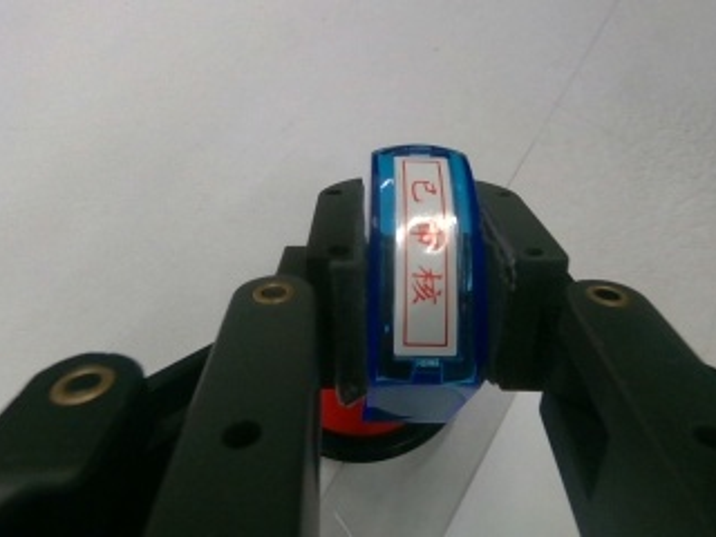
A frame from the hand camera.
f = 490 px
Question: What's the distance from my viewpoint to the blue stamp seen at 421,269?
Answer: Roughly 3.6 inches from the viewpoint.

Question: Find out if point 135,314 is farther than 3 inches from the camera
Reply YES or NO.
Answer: YES

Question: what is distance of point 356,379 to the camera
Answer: I'd estimate 3.6 inches.

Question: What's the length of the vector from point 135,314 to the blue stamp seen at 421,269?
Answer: My estimate is 4.3 inches.

